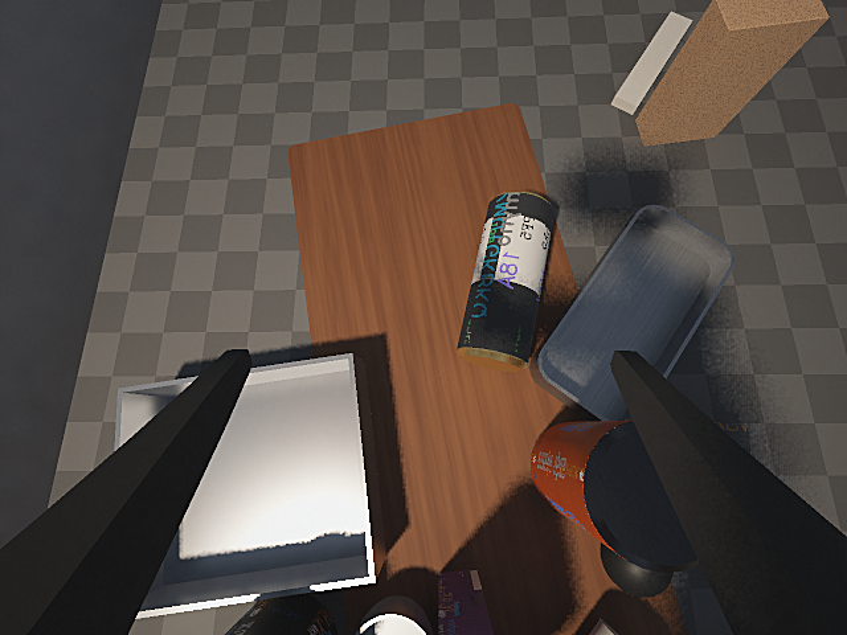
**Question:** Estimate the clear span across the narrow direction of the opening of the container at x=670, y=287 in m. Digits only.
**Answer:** 0.077

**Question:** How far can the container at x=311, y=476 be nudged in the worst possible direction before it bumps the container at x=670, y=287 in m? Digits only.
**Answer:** 0.130

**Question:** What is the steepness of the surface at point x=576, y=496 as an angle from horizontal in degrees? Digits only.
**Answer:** 90

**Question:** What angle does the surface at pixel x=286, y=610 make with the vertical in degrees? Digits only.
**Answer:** 0

